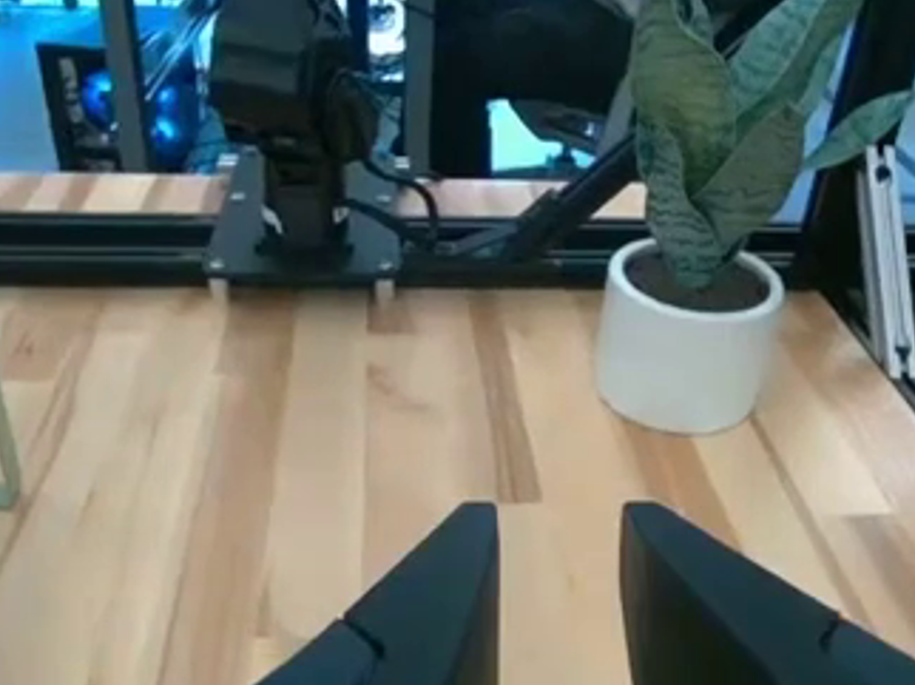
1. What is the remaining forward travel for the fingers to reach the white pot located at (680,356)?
~36.1 centimetres
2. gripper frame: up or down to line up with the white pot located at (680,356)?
down
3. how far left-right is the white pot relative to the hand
9.3 centimetres right
